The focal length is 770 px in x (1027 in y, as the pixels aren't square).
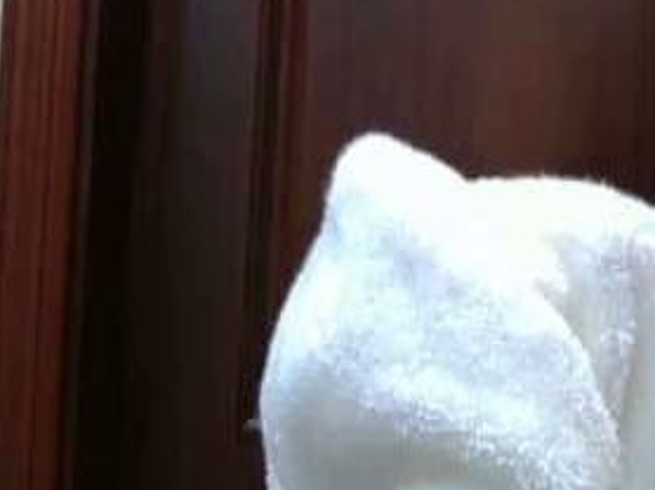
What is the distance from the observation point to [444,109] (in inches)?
31.20

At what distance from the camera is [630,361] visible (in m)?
0.205

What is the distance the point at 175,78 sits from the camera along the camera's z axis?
823 millimetres

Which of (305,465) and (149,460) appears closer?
(305,465)

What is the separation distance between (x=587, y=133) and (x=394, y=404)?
2.104ft

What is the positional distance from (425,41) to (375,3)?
0.192 ft

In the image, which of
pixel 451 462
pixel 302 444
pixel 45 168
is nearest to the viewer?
pixel 451 462

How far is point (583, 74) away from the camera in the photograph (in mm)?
777

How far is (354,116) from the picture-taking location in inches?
31.34

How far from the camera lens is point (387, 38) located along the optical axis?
2.639ft

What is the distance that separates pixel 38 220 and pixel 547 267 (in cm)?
58.4

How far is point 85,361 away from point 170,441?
0.109m

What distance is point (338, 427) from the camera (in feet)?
0.673

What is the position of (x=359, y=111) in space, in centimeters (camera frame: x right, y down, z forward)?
(3.5, -10.2, 80.1)

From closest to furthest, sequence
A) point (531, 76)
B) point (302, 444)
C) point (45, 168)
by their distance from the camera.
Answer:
point (302, 444), point (45, 168), point (531, 76)

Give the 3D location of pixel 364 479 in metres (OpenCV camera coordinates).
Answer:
(0.010, 0.047, 0.204)

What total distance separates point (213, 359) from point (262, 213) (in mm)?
121

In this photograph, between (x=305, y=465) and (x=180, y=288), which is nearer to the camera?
(x=305, y=465)

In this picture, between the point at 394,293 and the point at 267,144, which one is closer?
the point at 394,293

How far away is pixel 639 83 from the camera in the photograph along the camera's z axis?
2.518 feet

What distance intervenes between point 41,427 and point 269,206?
0.858 ft

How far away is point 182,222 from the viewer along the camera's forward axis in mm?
812

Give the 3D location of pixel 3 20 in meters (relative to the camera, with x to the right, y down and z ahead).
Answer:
(-0.271, -0.142, 0.716)
